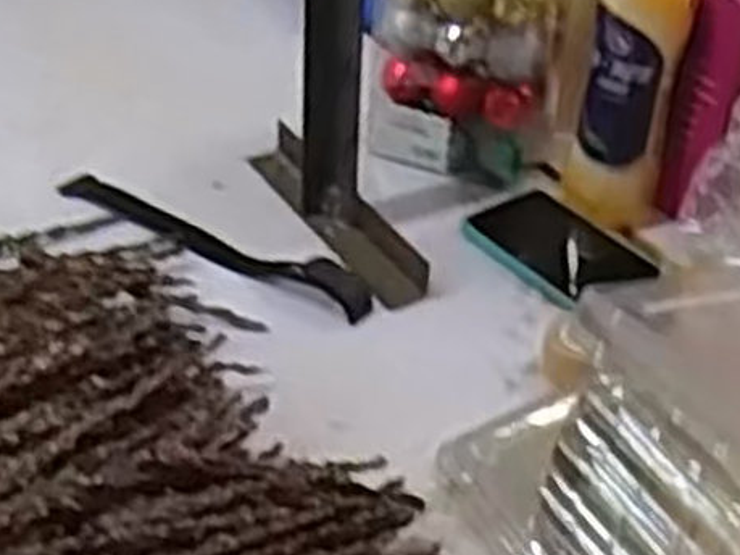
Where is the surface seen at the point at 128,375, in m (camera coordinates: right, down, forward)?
(-0.113, 0.045, 0.619)

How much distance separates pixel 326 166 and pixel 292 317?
0.110 metres

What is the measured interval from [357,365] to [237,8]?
0.454m

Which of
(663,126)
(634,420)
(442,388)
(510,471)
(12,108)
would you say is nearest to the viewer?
(634,420)

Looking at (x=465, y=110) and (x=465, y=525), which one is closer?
(x=465, y=525)

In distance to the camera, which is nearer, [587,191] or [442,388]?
[442,388]

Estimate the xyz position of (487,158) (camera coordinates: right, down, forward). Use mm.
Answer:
(82, -83, 890)

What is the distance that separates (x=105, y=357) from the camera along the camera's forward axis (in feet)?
2.043

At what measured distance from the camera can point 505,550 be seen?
2.046 feet

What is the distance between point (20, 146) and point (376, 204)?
247 millimetres

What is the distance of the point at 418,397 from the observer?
2.340 feet

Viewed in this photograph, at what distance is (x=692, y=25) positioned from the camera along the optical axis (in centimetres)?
79.3

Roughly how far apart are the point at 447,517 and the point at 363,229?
0.755 ft

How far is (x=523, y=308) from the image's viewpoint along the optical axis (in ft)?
2.555

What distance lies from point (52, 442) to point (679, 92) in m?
0.455

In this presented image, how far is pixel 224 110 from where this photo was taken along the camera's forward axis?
936 millimetres

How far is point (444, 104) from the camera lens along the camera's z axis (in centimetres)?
87.3

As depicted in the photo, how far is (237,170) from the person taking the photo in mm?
884

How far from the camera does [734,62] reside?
80.0cm

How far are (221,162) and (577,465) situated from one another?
1.390ft

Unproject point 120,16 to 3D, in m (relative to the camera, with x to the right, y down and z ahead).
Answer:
(-0.201, -0.210, 1.035)

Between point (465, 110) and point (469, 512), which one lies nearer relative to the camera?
point (469, 512)

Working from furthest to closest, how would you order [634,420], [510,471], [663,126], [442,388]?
[663,126] > [442,388] > [510,471] > [634,420]
